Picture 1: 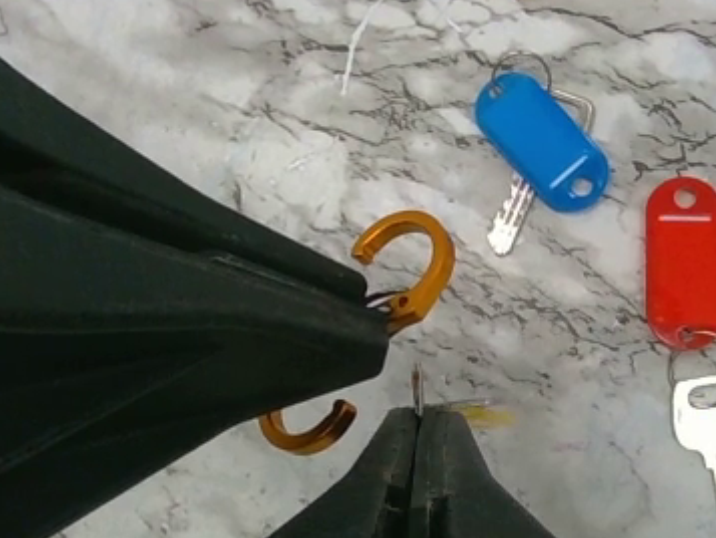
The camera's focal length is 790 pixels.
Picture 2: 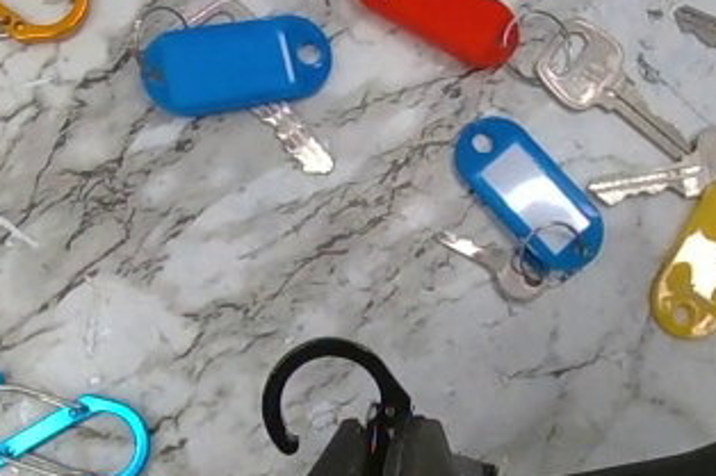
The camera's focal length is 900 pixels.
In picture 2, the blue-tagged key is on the left.
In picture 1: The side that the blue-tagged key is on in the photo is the right.
